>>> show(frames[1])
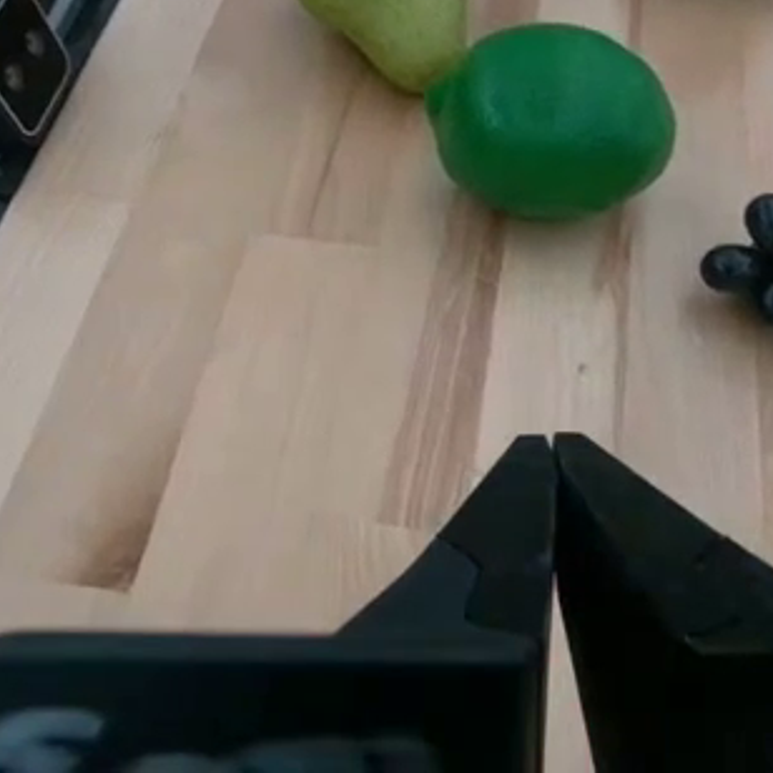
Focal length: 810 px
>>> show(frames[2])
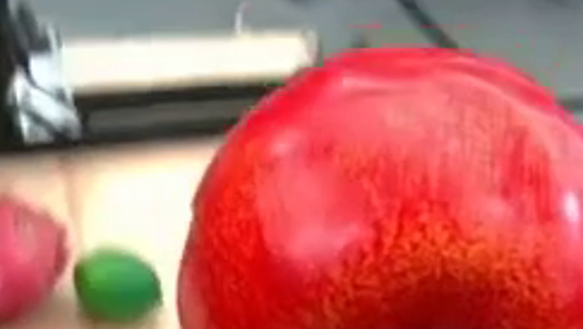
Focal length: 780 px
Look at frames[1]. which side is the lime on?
Right
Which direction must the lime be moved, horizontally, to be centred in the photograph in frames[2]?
Right
